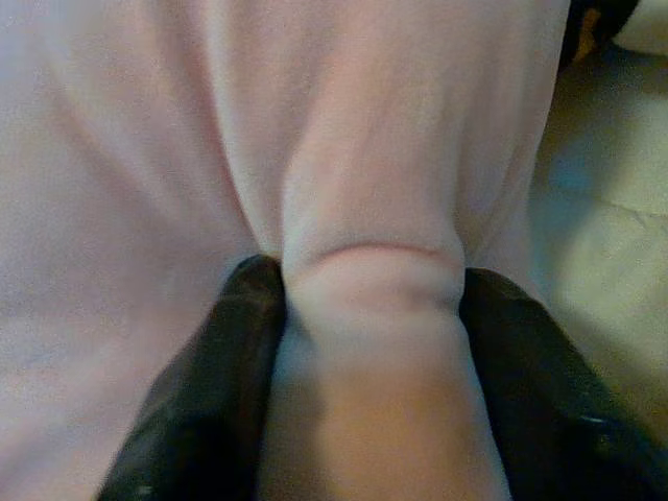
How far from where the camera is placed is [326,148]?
0.249 ft

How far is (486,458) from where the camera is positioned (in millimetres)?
72

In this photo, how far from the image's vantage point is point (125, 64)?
0.250 ft

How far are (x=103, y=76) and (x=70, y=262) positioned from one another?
0.038 metres

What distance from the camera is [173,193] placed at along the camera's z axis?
8.7 cm

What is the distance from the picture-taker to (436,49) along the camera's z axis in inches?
2.82

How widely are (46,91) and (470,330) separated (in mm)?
92

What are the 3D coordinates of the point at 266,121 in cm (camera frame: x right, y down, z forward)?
(-1.2, -2.3, 7.7)

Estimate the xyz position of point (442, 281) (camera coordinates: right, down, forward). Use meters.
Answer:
(0.020, 0.006, 0.079)

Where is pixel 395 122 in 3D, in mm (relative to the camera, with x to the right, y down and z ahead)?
(11, -22, 74)

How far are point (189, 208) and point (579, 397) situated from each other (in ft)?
0.254

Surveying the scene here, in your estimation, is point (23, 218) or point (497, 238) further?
point (497, 238)

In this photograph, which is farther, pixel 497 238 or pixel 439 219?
pixel 497 238

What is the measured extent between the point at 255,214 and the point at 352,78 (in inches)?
1.27

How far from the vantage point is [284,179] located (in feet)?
0.268

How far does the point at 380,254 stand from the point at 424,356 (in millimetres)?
19

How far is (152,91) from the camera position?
0.256 feet

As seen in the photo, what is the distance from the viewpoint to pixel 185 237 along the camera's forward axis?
9.2 cm

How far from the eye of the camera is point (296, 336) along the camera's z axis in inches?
3.12

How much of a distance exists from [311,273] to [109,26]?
57 mm
